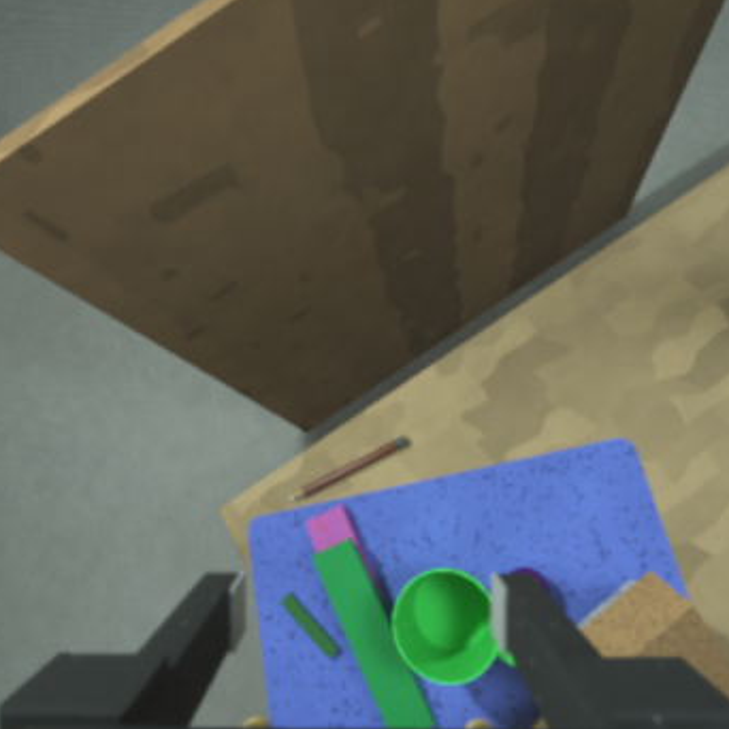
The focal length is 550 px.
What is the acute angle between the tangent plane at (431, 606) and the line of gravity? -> ~90 degrees.
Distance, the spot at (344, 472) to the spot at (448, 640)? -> ~0.18 m.
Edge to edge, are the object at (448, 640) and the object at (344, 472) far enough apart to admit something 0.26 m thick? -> No.
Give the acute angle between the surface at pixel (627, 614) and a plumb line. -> ~40 degrees.
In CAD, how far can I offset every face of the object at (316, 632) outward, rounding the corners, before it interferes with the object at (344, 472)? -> ~0.09 m.
